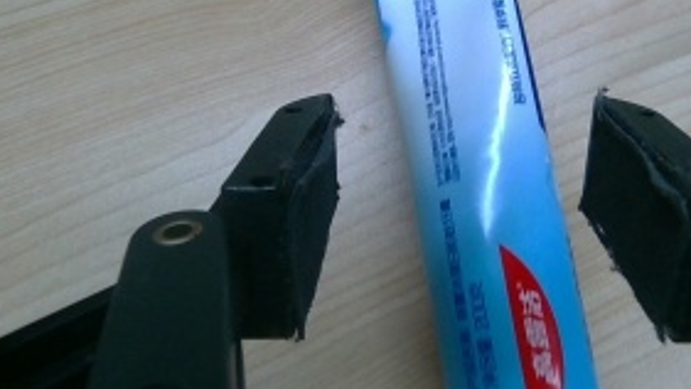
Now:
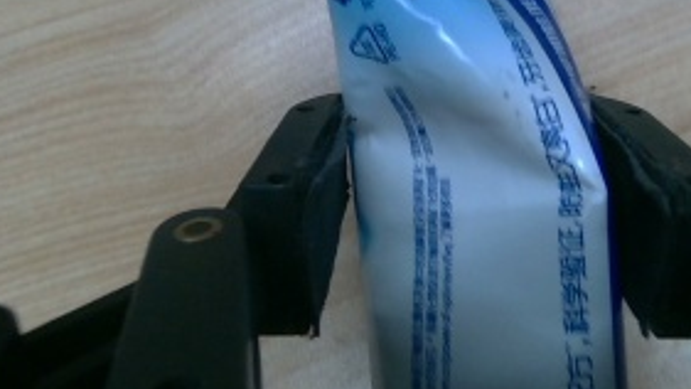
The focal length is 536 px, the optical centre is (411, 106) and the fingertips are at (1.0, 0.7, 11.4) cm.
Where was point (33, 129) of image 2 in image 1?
[144, 33]
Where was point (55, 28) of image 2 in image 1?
out of view
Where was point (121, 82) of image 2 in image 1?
[211, 2]
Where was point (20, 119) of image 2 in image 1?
[134, 28]
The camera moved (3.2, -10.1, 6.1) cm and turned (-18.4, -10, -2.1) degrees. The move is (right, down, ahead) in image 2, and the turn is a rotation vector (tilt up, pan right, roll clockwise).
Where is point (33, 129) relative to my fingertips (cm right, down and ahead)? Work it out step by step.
Same point in image 1: (144, 33)
Lens distortion: small
Without the rotation = (144, 33) rotated by (18.4, 10, 2.1) degrees = (239, -154)
Parallax in y = -154 - 129 = -283 px
Pixels from centre = -154 - 106 = -260 px
Depth = (focal length * move down - pixels from centre * move ahead) / parallax = (536 * (-10.1) - (-260) * 6.1) / (-283) = (-5413.6 - (-1586)) / (-283) = -3827.6 / (-283) = 13.5 cm
Right of the camera = (x - centre x) * depth / focal length = (33 - 411) * 13.5 / 536 = -9.5 cm
Down from the camera = (y - centre y) * depth / focal length = (129 - 106) * 13.5 / 536 = 0.6 cm
Offset = (right, down, depth) - fingertips = (-9.5, 0.6, 13.5) - (1.0, 0.7, 11.4) = (-10.5, -0.1, 2.1) cm
Is that point where the fingertips would close? no
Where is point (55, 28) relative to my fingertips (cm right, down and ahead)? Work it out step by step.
Same point in image 1: out of view, so can't triangulate
Depth by eye: about 13.7 cm
Right of the camera = (x - centre x) * depth / focal length = (55 - 411) * 13.7 / 536 = -9.1 cm
Down from the camera = (y - centre y) * depth / focal length = (28 - 106) * 13.7 / 536 = -2.0 cm
Offset = (right, down, depth) - fingertips = (-9.1, -2.0, 13.7) - (1.0, 0.7, 11.4) = (-10.1, -2.7, 2.3) cm
Is that point where the fingertips would close? no
